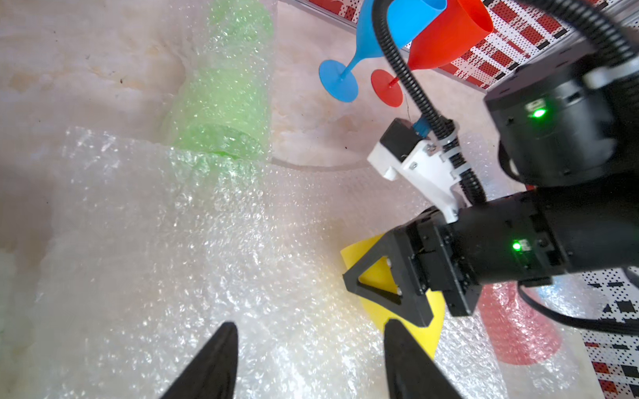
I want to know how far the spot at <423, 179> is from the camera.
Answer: Estimated at 22 cm.
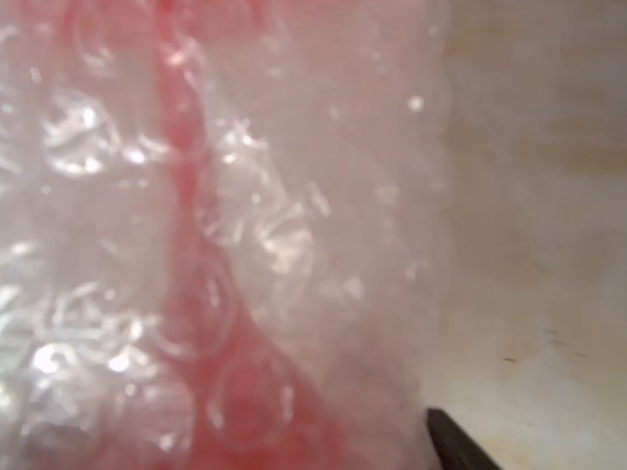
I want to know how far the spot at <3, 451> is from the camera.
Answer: Estimated at 6 cm.
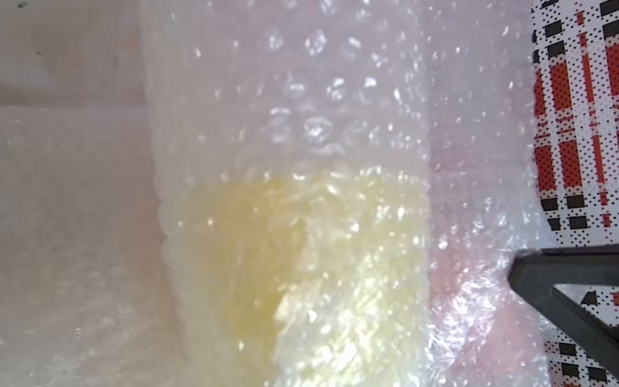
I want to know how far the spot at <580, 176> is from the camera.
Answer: Estimated at 63 cm.
